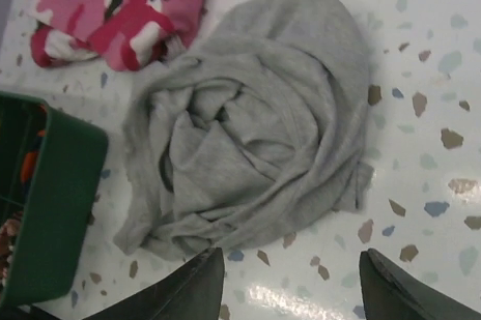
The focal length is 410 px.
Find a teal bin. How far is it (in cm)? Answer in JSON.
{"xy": [55, 207], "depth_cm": 44.3}
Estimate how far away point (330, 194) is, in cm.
34.6
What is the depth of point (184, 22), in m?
0.43
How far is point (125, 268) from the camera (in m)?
0.46
